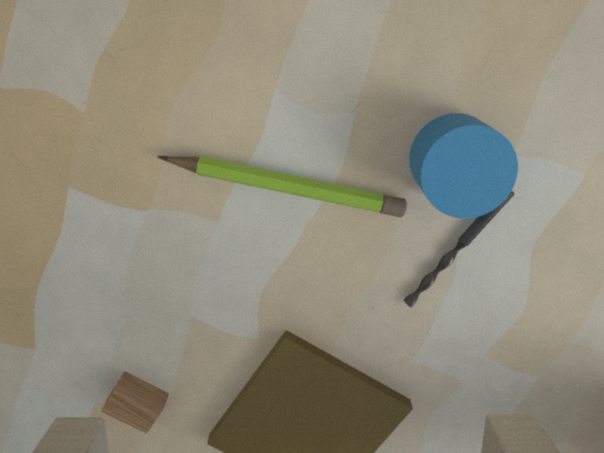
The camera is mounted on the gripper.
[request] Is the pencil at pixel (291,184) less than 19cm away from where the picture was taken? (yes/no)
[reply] No
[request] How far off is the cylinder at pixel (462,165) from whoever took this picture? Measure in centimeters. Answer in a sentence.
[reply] From the viewpoint of this photo, the cylinder at pixel (462,165) is 25.4cm away.
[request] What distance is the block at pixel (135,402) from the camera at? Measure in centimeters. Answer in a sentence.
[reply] The camera sees the block at pixel (135,402) at a depth of 32.2cm.
